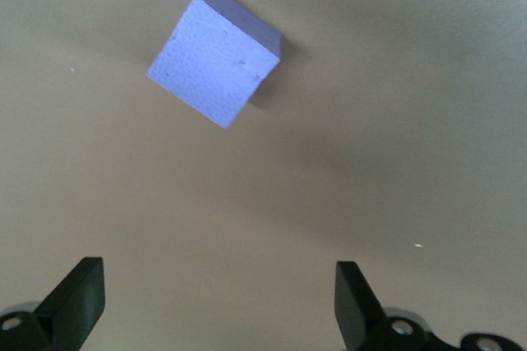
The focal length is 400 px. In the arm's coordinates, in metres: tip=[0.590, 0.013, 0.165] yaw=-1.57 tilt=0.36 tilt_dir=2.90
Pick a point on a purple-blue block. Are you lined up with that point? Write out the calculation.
Purple-blue block: at (217, 55)
Going straight down, the gripper lands at: (250, 120)
Offset right in the image: about -0.015 m
Offset up in the image: about 0.069 m
Image right, in the arm's axes = (cos(yaw), sin(yaw)) = (cos(-1.57), sin(-1.57)) = (0.001, -1.000)
Image up, in the arm's axes = (-sin(yaw), cos(yaw)) = (1.000, 0.001)
Move = offset right * image right + offset up * image up = -0.015 * (0.001, -1.000) + 0.069 * (1.000, 0.001) = (0.069, 0.015) m
Target = tip + move = (0.590, 0.013) + (0.069, 0.015) = (0.659, 0.028) m
Length of the move = sqrt(0.069^2 + 0.015^2) = 0.071 m
Lined up (within 0.02 m)? 0.071 >= 0.02, so no
